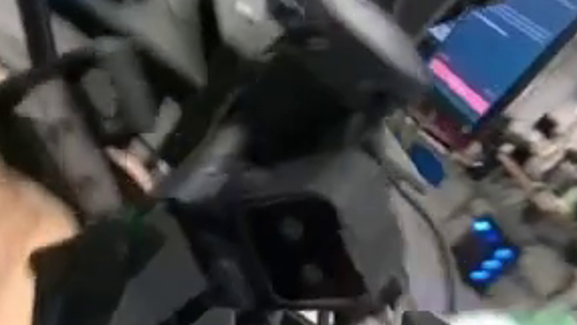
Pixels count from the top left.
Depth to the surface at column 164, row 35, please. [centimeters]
105 cm

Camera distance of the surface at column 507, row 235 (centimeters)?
521 cm

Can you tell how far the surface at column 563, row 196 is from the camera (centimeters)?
552 cm

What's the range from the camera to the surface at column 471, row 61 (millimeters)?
994 mm

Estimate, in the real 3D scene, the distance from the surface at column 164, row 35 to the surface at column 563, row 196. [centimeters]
513 cm

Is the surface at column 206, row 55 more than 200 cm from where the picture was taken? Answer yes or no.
no

